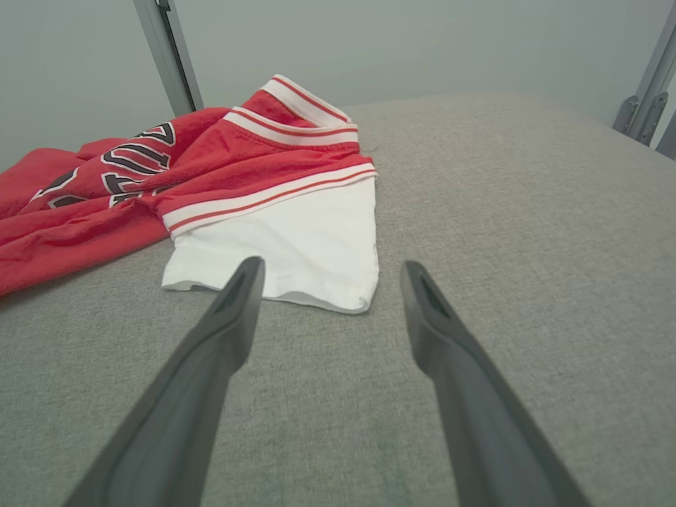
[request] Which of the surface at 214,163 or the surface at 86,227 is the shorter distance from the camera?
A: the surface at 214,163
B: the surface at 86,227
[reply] B
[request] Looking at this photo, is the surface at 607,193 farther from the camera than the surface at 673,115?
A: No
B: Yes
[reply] A
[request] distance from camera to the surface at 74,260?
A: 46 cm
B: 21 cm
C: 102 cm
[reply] B
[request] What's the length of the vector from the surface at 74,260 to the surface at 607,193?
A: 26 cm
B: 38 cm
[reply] B
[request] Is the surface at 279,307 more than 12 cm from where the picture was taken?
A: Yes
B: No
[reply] A
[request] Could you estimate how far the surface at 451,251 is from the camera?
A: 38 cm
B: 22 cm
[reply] B
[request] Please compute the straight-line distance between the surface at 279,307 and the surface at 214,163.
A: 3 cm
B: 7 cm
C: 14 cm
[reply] C
